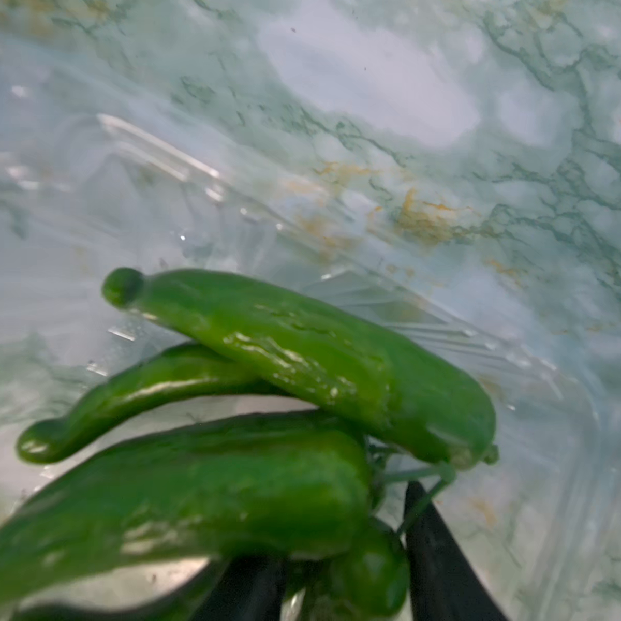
Operator: Is the container at column 37, row 175 less than 7.2 cm from the gripper's fingertips?
Robot: Nope.
